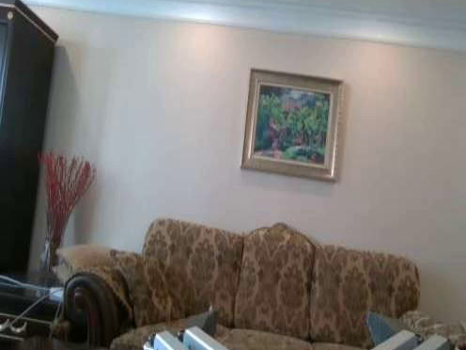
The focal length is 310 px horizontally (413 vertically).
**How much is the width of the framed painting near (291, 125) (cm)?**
78.3 cm

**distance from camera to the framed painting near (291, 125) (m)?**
2.588 m

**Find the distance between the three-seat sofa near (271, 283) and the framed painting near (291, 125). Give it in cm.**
103.1 cm

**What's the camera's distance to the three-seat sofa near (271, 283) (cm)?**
219.5 cm

